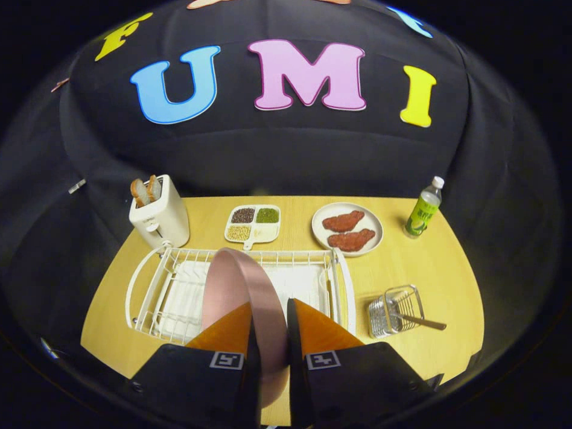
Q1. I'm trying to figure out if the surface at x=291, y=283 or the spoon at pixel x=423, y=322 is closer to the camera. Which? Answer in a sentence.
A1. Measured from the camera, the closer of the surface at x=291, y=283 and the spoon at pixel x=423, y=322 is the spoon at pixel x=423, y=322.

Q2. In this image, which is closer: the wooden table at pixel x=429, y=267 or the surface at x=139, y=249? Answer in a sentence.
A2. Measured from the camera, the closer of the wooden table at pixel x=429, y=267 and the surface at x=139, y=249 is the wooden table at pixel x=429, y=267.

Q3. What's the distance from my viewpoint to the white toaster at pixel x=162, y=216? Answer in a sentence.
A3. In this image, the depth of the white toaster at pixel x=162, y=216 is roughly 0.417m.

